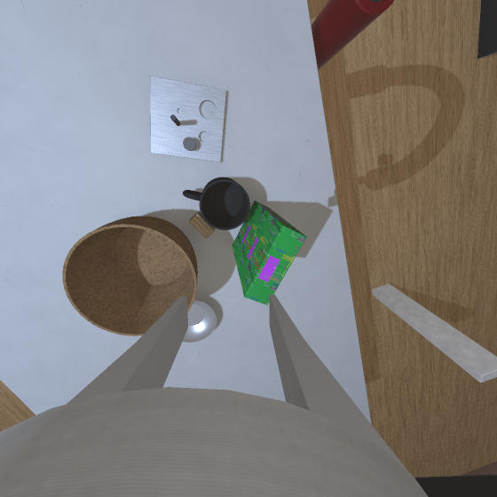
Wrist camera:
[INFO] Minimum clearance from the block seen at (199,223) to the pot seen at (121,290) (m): 0.023
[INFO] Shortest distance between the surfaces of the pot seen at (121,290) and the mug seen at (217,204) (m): 0.050
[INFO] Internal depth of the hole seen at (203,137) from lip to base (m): 0.006
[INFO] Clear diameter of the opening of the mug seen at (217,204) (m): 0.085
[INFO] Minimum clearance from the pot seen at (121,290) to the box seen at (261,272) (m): 0.072
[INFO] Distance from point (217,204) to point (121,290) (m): 0.274
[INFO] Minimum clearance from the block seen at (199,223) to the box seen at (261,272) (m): 0.053
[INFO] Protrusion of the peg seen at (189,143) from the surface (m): 0.017
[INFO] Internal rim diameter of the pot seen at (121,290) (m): 0.198
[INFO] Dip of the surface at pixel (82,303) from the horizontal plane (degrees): 89
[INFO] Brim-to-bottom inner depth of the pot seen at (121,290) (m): 0.142
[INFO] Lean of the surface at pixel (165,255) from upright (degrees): 90
